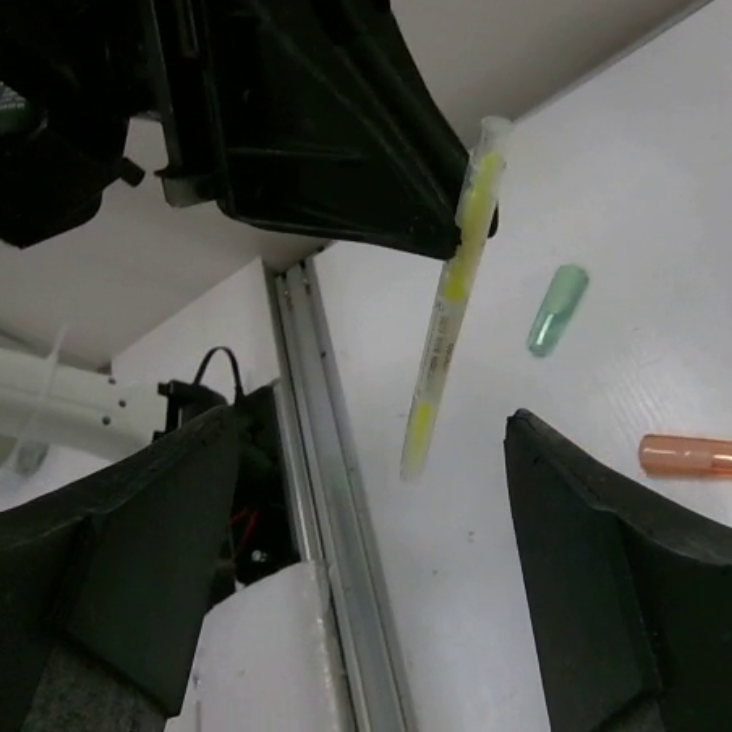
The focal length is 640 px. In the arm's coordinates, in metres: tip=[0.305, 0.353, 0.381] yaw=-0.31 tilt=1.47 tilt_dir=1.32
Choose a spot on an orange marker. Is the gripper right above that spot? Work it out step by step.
Orange marker: pixel (666, 455)
Spot straight below the gripper: (656, 634)
Gap right in the picture ≈ 0.033 m
Gap up in the picture ≈ 0.111 m
Picture right, in the arm's axes = (cos(yaw), sin(yaw)) = (cos(-0.31), sin(-0.31)) = (0.952, -0.305)
Picture up, in the arm's axes = (-sin(yaw), cos(yaw)) = (0.305, 0.952)
Move = gap right · picture right + gap up · picture up = 0.033 · (0.952, -0.305) + 0.111 · (0.305, 0.952) = (0.065, 0.096) m
Target = tip + move = (0.305, 0.353) + (0.065, 0.096) = (0.370, 0.449) m
Length of the move = √(0.065² + 0.096²) = 0.116 m
Lined up (within 0.02 m)? 0.116 ≥ 0.02, so no
